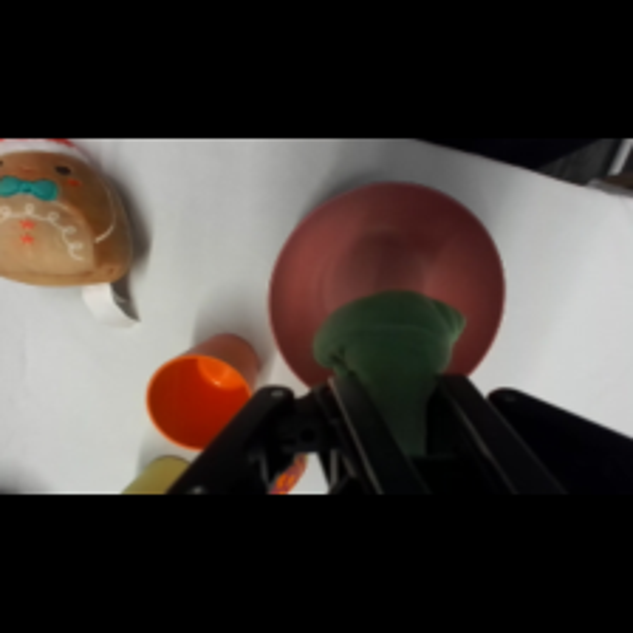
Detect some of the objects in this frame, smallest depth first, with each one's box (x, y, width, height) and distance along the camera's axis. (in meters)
- gingerbread man plush toy: [0, 138, 133, 147]; 0.228 m
- red bowl: [271, 184, 235, 203]; 0.294 m
- orange cup: [147, 333, 113, 119]; 0.303 m

